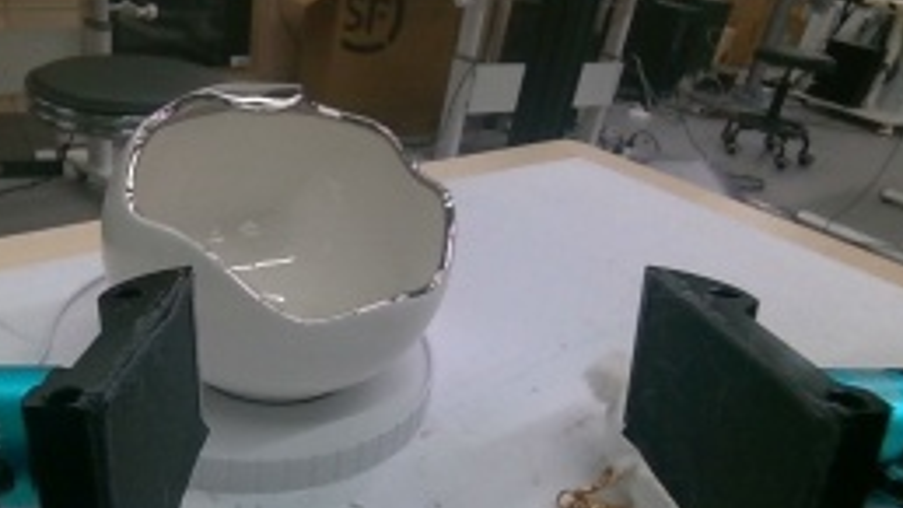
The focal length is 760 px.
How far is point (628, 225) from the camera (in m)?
0.568
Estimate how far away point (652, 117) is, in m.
3.485
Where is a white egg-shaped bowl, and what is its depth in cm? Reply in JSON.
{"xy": [271, 194], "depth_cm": 34.0}
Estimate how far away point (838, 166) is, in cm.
328.0
